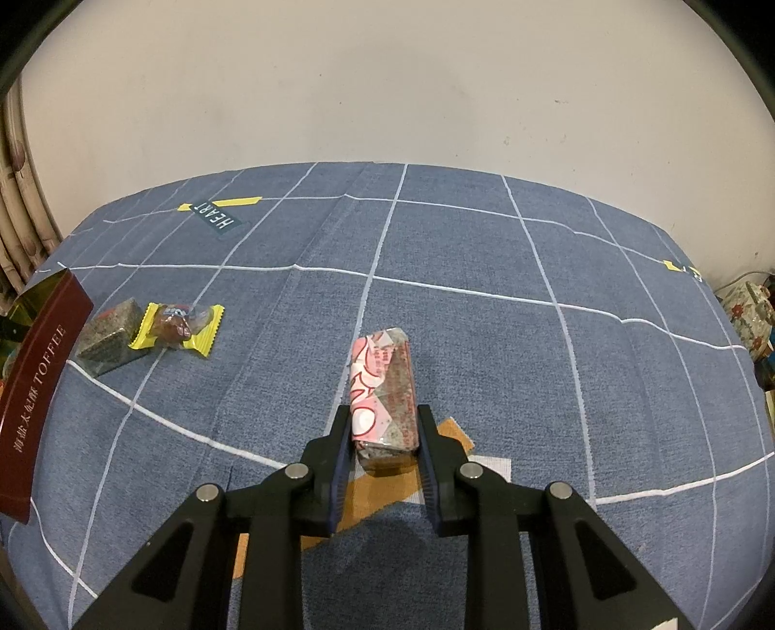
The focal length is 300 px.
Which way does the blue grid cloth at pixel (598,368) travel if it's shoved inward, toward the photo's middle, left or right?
left
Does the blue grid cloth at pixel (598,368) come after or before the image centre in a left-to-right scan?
after
